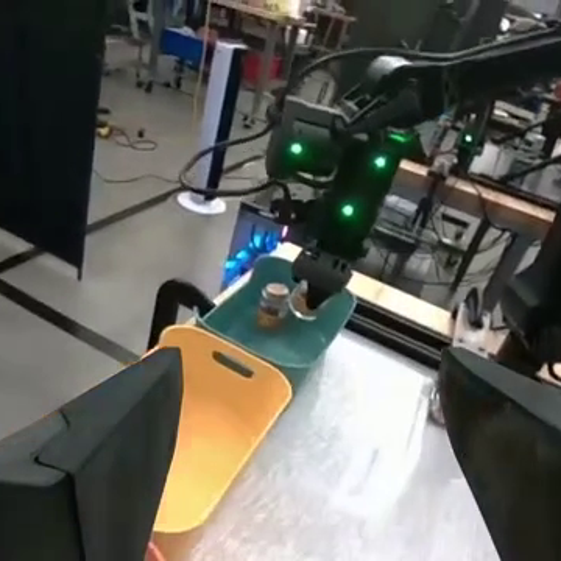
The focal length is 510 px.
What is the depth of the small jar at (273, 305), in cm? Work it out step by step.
Real size ≈ 6.0 cm
Endpoints: (269, 327), (277, 284)
Size in the image = √((277 − 269)² + (327 − 284)²) = 44 px
Distance from the camera = focal length × real size ÷ size in the image = 510 × 6.0 ÷ 44 = 69.5 cm
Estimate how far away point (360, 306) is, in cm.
76.7
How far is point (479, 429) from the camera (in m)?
0.088
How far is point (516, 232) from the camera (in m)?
1.580
